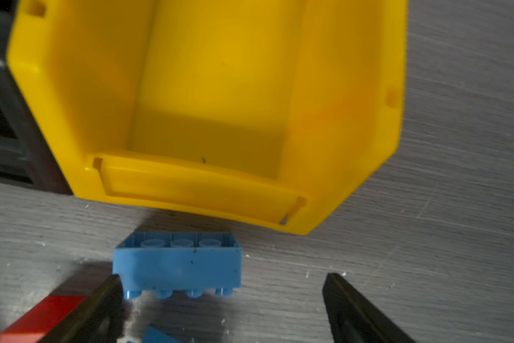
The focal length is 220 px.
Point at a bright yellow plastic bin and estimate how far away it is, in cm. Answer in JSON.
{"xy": [198, 186], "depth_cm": 9.9}
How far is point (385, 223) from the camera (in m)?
0.156
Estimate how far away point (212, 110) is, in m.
0.143
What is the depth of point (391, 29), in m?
0.075
